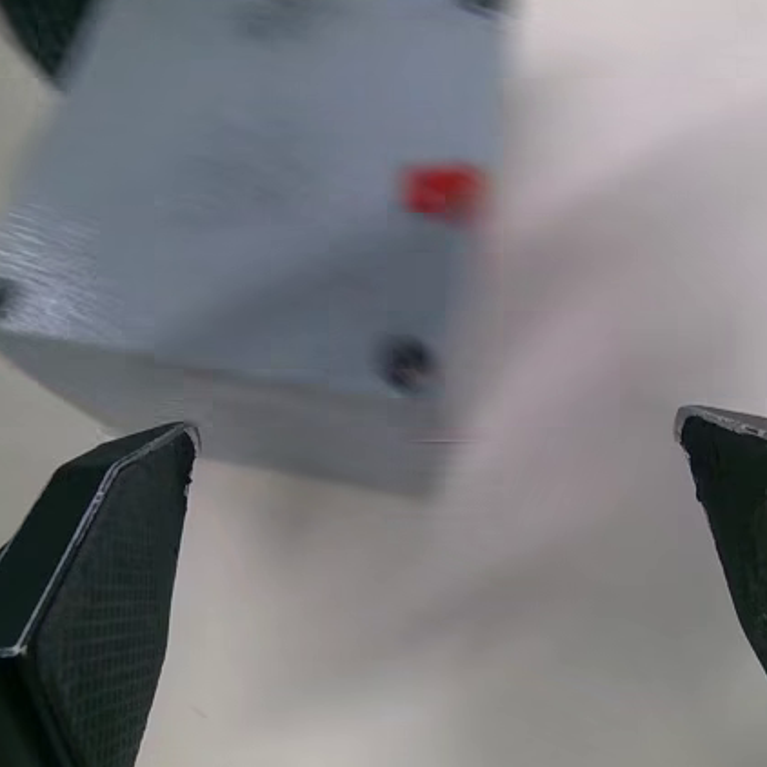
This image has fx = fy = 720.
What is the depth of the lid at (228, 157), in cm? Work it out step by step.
True size: about 7.2 cm
Edge pixels: (47, 129), (479, 198)
Size in the image = sqrt((479 - 47)^2 + (198 - 129)^2) = 437 px
Depth = focal length * true size / size in the image = 720 * 7.2 / 437 = 11.9 cm
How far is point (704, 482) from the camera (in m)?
0.10
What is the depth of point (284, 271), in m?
0.11
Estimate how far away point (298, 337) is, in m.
0.10
